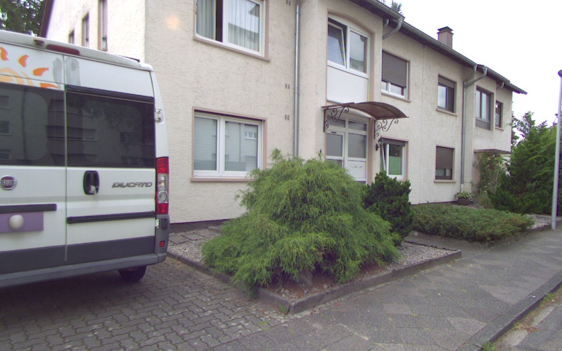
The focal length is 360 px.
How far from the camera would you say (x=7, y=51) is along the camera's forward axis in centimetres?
312

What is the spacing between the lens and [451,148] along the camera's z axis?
15445mm

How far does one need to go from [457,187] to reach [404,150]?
4.36 meters

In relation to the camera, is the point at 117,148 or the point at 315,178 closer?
the point at 117,148

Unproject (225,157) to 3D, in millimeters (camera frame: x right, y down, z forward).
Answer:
(-1213, -383, 8046)

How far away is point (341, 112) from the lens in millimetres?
9626

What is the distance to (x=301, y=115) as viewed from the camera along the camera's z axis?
30.0 feet

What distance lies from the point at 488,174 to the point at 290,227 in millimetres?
14189

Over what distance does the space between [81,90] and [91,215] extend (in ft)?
3.76

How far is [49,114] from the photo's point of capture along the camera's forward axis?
10.5 feet

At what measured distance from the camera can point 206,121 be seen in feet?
25.7

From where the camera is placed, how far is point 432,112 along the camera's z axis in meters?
14.1

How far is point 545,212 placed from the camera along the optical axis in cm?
1288

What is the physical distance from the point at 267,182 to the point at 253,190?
1.42ft

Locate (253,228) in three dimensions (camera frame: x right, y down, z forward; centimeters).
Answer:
(-33, 62, 439)

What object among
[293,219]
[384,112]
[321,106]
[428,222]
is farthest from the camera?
[384,112]

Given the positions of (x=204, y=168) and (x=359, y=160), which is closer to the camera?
(x=204, y=168)

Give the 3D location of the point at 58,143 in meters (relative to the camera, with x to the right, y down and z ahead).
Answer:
(-2.00, -0.28, 3.27)

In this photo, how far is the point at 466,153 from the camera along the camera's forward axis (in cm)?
1604

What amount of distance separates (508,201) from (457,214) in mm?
5373

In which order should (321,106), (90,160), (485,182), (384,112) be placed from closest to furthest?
(90,160), (321,106), (384,112), (485,182)

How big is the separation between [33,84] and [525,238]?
992cm

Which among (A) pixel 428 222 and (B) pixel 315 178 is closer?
(B) pixel 315 178
